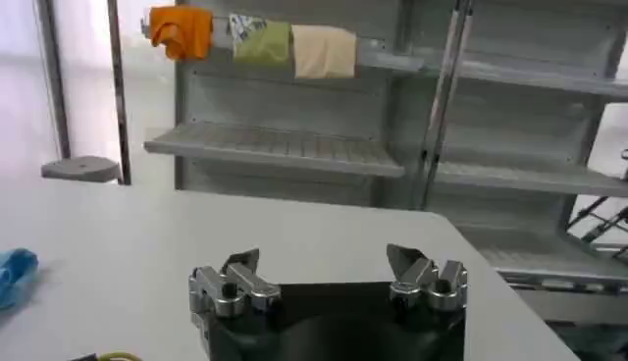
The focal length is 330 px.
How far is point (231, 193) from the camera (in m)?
1.52
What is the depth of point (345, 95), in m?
1.41
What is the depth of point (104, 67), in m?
1.56
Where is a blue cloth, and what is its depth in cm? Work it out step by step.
Location: (18, 260)
Edge pixels: (19, 248), (19, 303)
Size in pixels = 303 − 248 = 55 px
True size ≈ 5.4 cm
Depth = focal length × true size / size in pixels = 330 × 5.4 / 55 = 32.4 cm
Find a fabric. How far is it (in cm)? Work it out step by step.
Location: (324, 43)
Edge pixels: (294, 51), (355, 51)
Size in pixels = 355 − 294 = 61 px
True size ≈ 19.1 cm
Depth = focal length × true size / size in pixels = 330 × 19.1 / 61 = 103.3 cm
